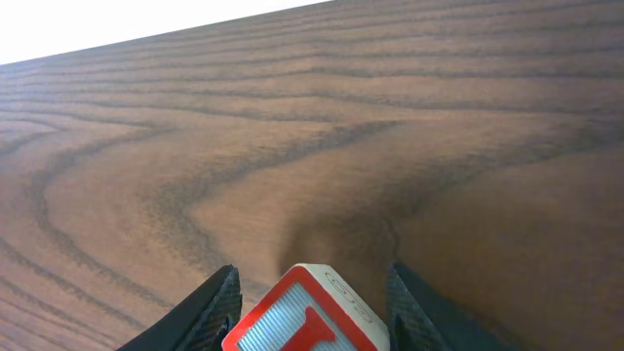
point (509, 180) camera depth - 95 mm
point (38, 317) compared to point (569, 316), nearer - point (569, 316)
farthest of point (280, 322) and point (231, 104) - point (231, 104)
camera-to-point (250, 289) distance - 117 mm
